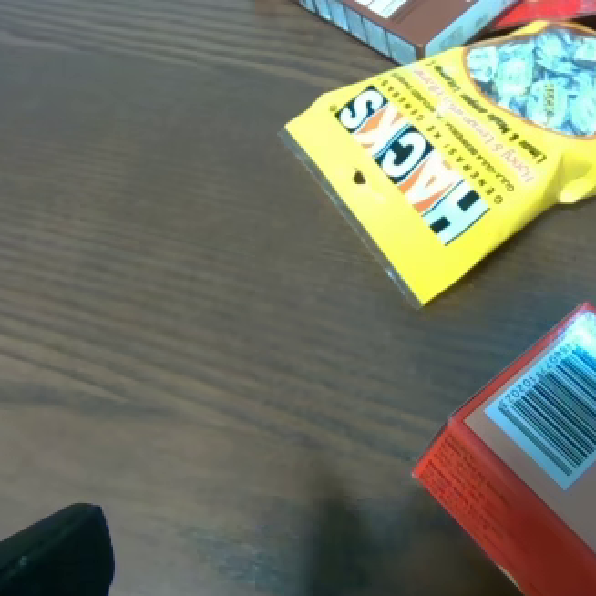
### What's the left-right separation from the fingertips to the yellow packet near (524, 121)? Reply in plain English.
6.0 cm to the right, roughly.

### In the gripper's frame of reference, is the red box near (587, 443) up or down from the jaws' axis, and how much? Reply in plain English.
Shift 2.2 cm down.

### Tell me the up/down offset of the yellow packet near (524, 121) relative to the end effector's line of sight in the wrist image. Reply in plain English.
It's 4.2 cm up.

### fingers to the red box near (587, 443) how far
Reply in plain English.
It measures 8.1 cm.

